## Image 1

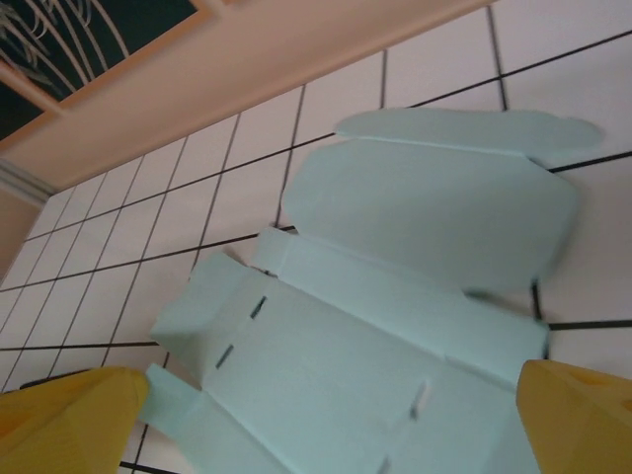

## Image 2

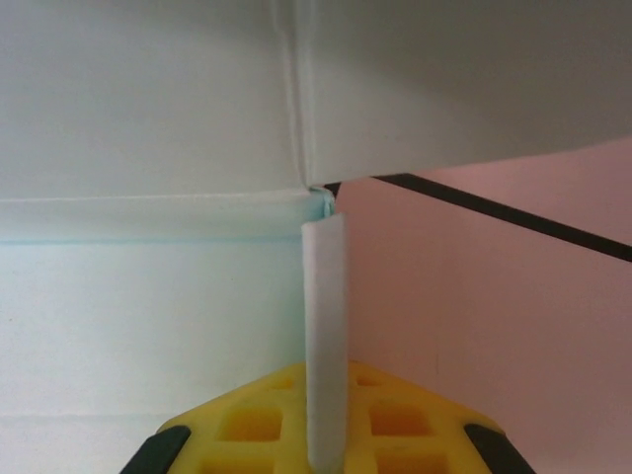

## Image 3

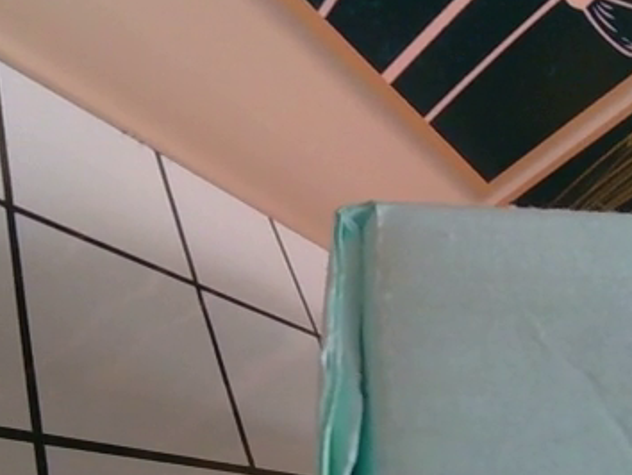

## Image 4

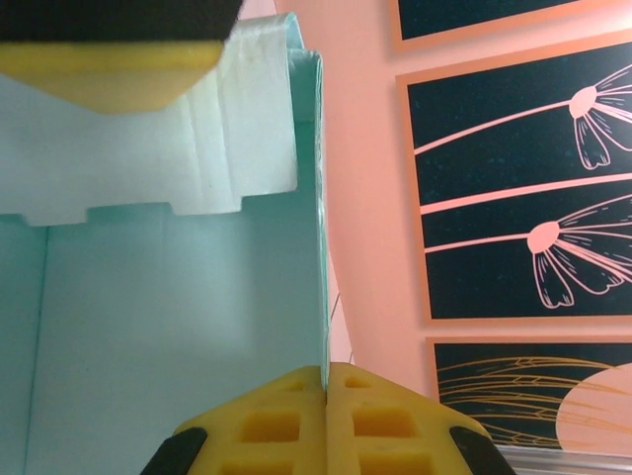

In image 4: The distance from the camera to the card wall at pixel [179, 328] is 14.1 cm.
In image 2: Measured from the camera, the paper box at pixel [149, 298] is 9.6 cm away.
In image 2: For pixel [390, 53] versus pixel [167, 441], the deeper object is pixel [390, 53].
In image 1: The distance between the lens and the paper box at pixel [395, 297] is 26.1 cm.
